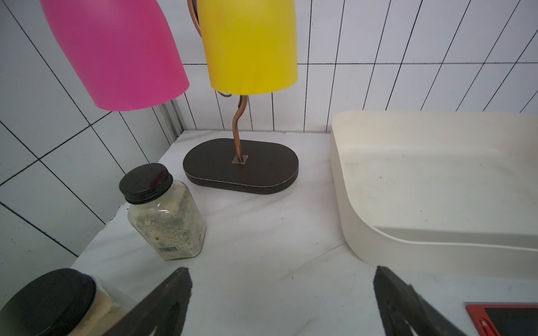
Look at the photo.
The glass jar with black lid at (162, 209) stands 111 millimeters high.
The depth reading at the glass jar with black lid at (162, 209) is 185 millimeters.
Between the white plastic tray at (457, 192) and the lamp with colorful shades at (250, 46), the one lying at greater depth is the white plastic tray.
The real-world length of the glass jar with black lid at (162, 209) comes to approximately 111 millimeters.
